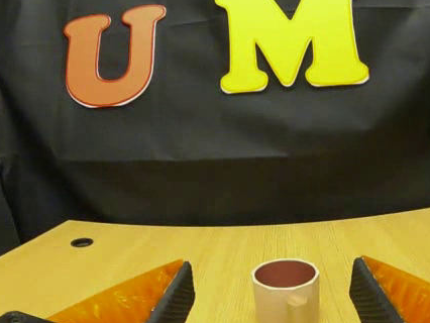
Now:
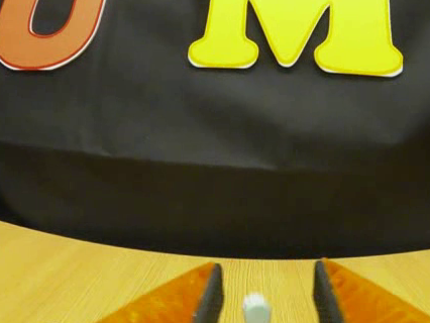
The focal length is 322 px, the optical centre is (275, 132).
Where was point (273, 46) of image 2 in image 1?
[276, 73]
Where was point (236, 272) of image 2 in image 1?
[269, 237]
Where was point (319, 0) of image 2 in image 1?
[304, 36]
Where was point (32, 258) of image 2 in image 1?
[121, 242]
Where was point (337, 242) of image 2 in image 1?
[340, 206]
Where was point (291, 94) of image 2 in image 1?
[293, 104]
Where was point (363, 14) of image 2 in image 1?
[336, 42]
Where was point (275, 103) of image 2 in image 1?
[283, 112]
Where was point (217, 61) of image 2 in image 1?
[241, 88]
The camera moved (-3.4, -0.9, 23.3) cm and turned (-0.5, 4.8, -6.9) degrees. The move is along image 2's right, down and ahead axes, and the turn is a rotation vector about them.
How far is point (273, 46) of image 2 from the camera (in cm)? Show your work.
Same point in image 1: (276, 73)
Lens distortion: too large to triangulate
Depth by eye ≈ 47.5 cm
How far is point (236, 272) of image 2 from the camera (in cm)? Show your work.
Same point in image 1: (269, 237)
Lens distortion: too large to triangulate
Depth by eye ≈ 44.0 cm
